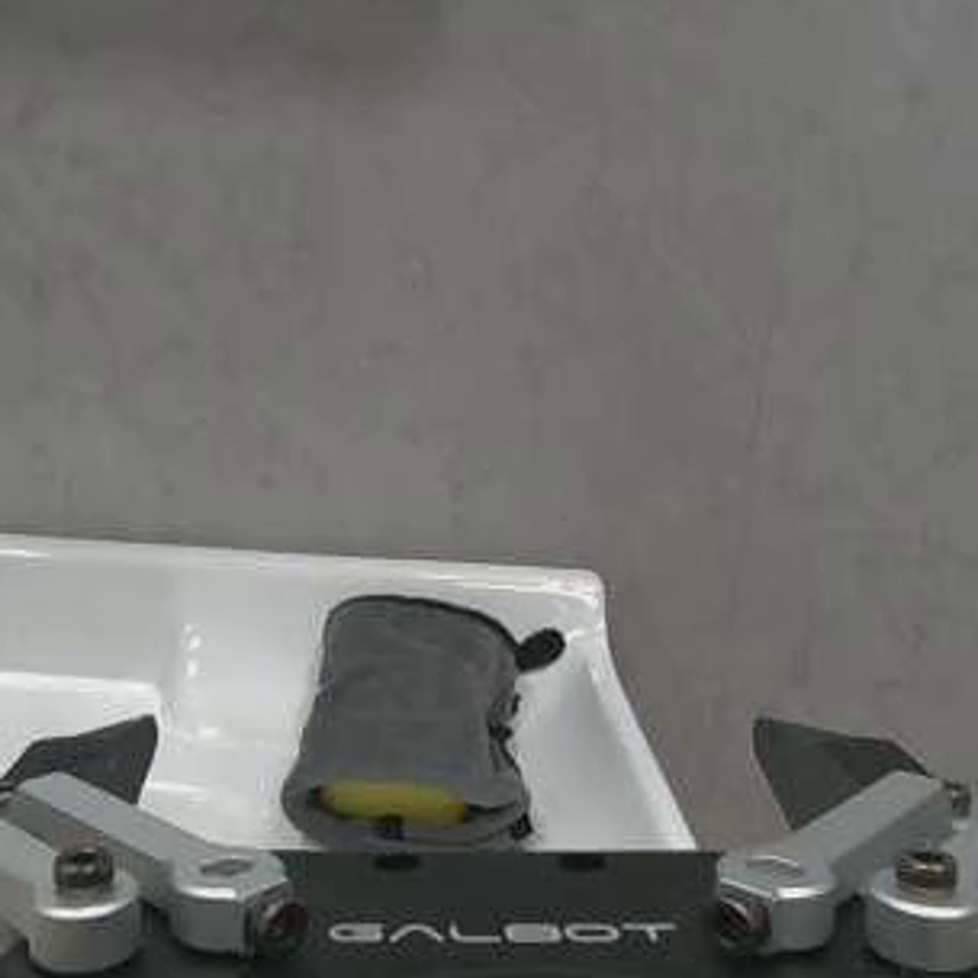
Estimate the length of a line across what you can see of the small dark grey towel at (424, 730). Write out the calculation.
Real span ≈ 8.7 cm
Edges: (314, 710), (507, 745)
Apparent span = √((507 - 314)² + (745 - 710)²) = 196 px
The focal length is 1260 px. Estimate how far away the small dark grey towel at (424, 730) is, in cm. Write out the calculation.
Distance from the camera = focal length × real span / apparent span = 1260 × 8.7 / 196 = 55.9 cm
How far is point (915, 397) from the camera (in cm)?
67.6
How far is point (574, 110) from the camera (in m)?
0.633
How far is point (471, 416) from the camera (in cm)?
66.7
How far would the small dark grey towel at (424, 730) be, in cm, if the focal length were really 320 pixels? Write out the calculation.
Distance from the camera = focal length × real span / apparent span = 320 × 8.7 / 196 = 14.2 cm
